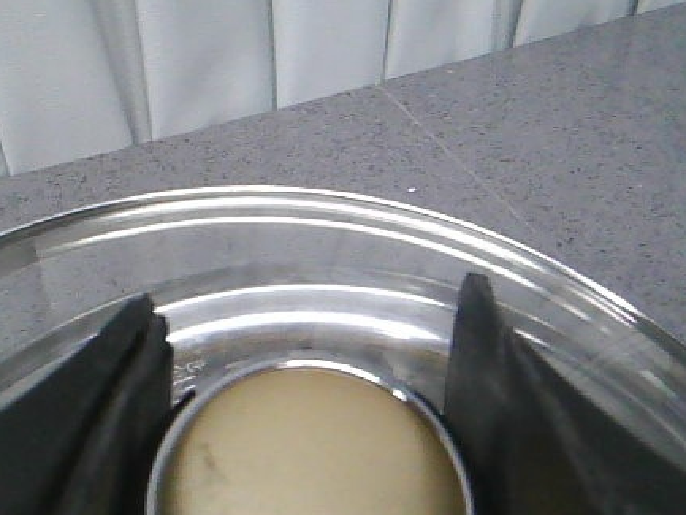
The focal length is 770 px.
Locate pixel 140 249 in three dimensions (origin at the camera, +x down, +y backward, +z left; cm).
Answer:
(-0.2, -18.1, 4.7)

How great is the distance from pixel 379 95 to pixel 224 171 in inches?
5.87

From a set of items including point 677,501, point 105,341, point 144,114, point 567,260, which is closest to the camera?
point 677,501

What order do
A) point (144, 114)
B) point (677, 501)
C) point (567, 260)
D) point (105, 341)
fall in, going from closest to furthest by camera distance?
1. point (677, 501)
2. point (105, 341)
3. point (567, 260)
4. point (144, 114)

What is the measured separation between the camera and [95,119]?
505mm

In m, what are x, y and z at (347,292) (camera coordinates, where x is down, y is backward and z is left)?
(0.008, -0.190, -0.001)

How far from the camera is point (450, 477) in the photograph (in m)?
0.102

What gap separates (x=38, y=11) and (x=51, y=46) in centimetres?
2.4

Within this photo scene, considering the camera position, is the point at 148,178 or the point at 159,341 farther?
the point at 148,178

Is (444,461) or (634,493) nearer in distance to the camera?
(634,493)

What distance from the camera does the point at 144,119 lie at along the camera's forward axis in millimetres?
529

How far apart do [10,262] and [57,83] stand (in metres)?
0.338

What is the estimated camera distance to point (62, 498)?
0.257 ft

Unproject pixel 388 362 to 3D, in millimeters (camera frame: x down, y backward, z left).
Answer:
(24, -183, -11)

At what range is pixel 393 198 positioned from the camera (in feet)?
1.629

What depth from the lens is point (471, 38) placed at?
0.631 m

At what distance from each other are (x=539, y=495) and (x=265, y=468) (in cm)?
3.3

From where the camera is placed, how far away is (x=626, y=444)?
8.7 cm

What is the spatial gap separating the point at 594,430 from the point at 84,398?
2.24 inches

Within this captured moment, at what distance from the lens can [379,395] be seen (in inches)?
4.24

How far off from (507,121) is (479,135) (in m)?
0.031

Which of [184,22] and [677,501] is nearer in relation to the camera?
[677,501]

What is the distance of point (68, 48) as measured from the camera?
1.510ft
